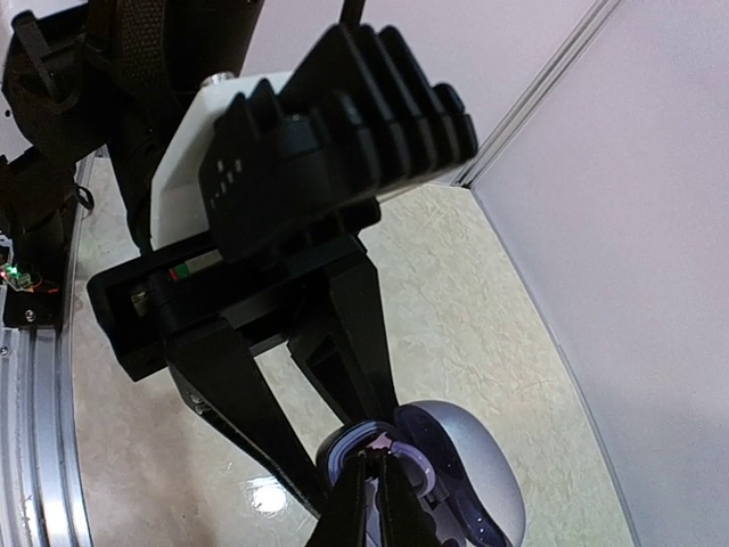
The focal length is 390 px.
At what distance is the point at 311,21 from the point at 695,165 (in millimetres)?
598

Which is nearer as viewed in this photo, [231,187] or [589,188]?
[231,187]

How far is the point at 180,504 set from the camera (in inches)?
10.80

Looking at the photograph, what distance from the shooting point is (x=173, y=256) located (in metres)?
0.103

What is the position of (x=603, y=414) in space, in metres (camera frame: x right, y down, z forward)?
(0.420, 0.252, 0.569)

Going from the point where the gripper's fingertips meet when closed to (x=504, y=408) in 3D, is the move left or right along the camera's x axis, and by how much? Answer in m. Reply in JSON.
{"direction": "right", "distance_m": 0.191}

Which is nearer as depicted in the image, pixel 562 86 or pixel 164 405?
pixel 164 405

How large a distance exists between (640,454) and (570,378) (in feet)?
0.640

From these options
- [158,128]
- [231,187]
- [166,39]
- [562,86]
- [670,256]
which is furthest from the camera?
[562,86]

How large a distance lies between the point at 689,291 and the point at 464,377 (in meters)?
0.381

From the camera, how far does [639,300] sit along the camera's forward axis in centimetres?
52.3

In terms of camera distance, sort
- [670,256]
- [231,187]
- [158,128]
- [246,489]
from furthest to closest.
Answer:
[670,256] > [246,489] > [158,128] > [231,187]

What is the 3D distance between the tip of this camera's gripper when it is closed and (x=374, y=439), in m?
0.013

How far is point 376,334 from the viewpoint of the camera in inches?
4.93

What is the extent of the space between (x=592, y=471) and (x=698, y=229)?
41.4cm

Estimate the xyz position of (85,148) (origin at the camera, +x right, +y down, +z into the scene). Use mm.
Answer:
(-141, -62, 154)

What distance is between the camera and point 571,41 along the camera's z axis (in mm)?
568

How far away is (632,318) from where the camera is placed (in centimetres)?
53.3

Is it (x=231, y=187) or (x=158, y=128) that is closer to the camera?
(x=231, y=187)

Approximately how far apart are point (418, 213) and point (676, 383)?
0.526 m

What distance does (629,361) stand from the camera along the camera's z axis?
53.6 centimetres

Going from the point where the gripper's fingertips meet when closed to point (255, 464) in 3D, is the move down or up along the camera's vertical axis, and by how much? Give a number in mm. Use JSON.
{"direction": "down", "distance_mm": 129}

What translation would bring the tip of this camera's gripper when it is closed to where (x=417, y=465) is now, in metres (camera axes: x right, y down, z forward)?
(0.012, -0.001, 0.001)

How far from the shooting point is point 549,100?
0.648 m

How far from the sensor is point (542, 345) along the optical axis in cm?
61.4

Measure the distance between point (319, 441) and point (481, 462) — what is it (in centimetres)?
31.1

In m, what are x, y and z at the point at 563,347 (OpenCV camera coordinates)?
(0.366, 0.139, 0.650)
